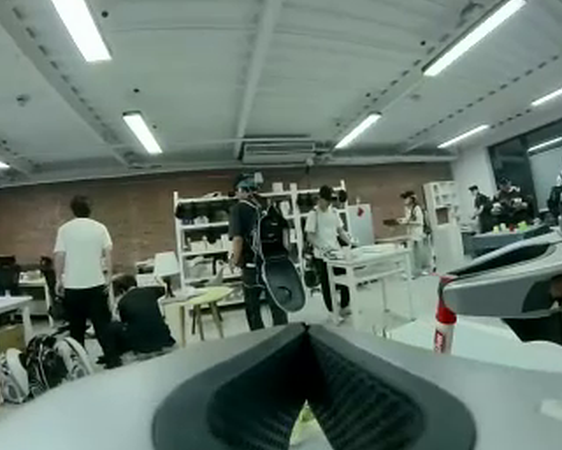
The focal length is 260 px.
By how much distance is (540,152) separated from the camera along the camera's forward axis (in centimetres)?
364.7

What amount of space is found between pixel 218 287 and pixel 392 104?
3.07 meters

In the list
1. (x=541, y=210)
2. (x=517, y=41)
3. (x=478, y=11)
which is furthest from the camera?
(x=541, y=210)

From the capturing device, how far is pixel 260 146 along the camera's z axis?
13.730ft

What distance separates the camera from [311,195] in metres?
4.58

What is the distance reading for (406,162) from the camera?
4851mm

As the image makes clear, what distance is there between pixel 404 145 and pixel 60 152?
6.04 metres

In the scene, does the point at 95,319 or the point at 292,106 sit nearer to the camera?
the point at 95,319

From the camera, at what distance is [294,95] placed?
3091 mm

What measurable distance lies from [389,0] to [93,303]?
364.5 centimetres

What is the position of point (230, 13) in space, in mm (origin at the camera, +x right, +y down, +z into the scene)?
(-421, -1636, 1692)

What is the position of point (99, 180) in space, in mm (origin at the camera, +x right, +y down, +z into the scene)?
(-3095, -703, 4031)

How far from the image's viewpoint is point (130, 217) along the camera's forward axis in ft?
13.58

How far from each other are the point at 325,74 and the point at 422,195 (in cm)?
345.8

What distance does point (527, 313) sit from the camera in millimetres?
126

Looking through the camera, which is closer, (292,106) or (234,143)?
(292,106)

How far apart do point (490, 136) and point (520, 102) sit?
0.89 metres

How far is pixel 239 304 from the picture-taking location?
4113 millimetres

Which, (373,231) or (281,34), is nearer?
(281,34)

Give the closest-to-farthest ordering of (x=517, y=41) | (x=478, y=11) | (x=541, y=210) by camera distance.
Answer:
(x=478, y=11)
(x=517, y=41)
(x=541, y=210)

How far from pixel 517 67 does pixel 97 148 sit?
20.652 feet

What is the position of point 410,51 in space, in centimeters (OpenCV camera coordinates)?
(135.7, -183.0, 227.4)

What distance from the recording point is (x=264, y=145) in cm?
416.2
